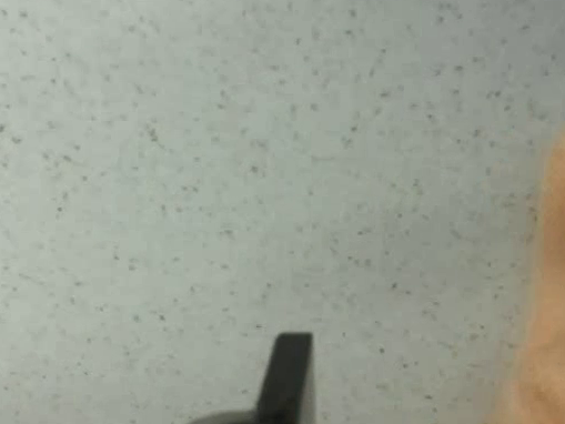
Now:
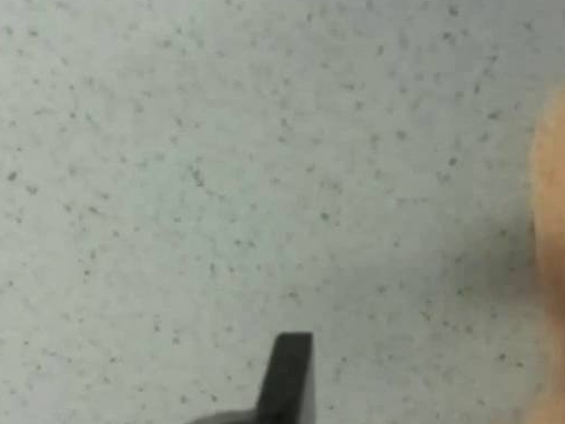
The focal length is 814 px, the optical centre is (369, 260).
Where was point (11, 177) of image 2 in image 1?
[0, 129]
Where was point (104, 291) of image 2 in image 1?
[73, 226]
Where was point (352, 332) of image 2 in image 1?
[275, 264]
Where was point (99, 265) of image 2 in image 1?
[70, 204]
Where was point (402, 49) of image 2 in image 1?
[314, 41]
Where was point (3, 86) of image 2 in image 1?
out of view
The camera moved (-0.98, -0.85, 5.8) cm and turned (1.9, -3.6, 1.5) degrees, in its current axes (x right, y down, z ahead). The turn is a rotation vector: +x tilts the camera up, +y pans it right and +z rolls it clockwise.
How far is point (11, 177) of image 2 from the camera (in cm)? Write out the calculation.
Same point in image 1: (0, 129)
Lens distortion: small
With the camera's turn undone = (0, 129) rotated by (-1.9, 3.6, -1.5) degrees = (59, 168)
Shift in x = 59 - 11 = 48 px
Pixels from centre = 59 - 369 = -310 px
Depth = (focal length * move right - pixels from centre * move ahead) / shift = (814 * (-0.98) - (-310) * 5.8) / 48 = (-797.72 - (-1798)) / 48 = 1000.28 / 48 = 20.8 cm
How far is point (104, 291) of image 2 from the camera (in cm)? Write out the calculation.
Same point in image 1: (73, 226)
Lens distortion: small
With the camera's turn undone = (73, 226) rotated by (-1.9, 3.6, -1.5) degrees = (129, 260)
Shift in y = 260 - 291 = -31 px
Pixels from centre = 260 - 260 = 0 px
Depth = (focal length * move down - pixels from centre * move ahead) / shift = (814 * (-0.85) - 0 * 5.8) / (-31) = (-691.9 - 0) / (-31) = -691.9 / (-31) = 22.3 cm
